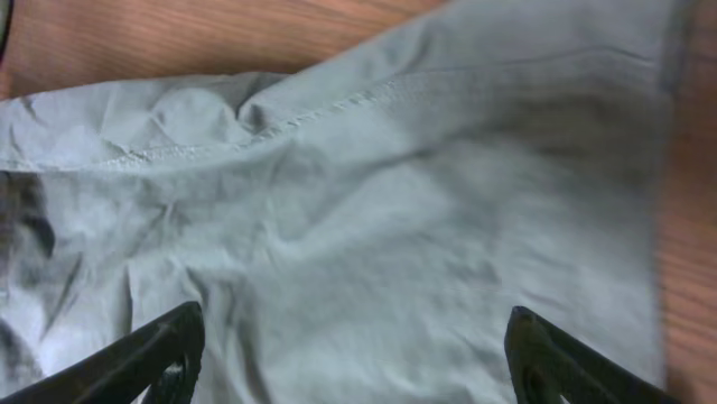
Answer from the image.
nearer item, the spot at pixel (461, 37) vs the spot at pixel (668, 288) - The spot at pixel (668, 288).
nearer item, the spot at pixel (239, 281) vs the spot at pixel (402, 163) - The spot at pixel (402, 163).
nearer item, the spot at pixel (291, 124) vs the spot at pixel (42, 286) - The spot at pixel (291, 124).
depth of the spot at pixel (556, 322) - 17.5 centimetres.
direct distance the spot at pixel (461, 37)–the spot at pixel (42, 286) - 37.8 centimetres.
